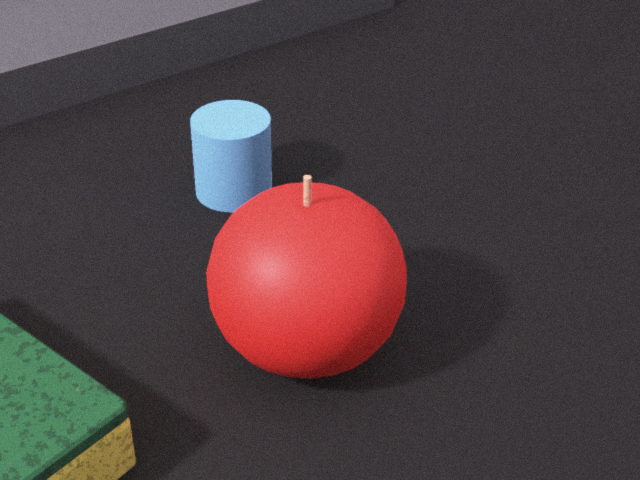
| extra camera distance pixel [188, 102] compared to the cylinder @ [231, 153] (centimeters) | 9.2 |
| distance camera to pixel [41, 133] (centimeters) | 45.7 |
| which nearer pixel [86, 30] or pixel [1, 409] | pixel [1, 409] |
| camera range to pixel [386, 295] (centimeters) | 30.3 |
| estimated depth of pixel [323, 304] (centimeters) | 29.3 |
| camera range to pixel [389, 156] (centimeters) | 44.4 |
| the cylinder @ [231, 153] ↔ pixel [188, 102] distance (centimeters) | 10.2 |
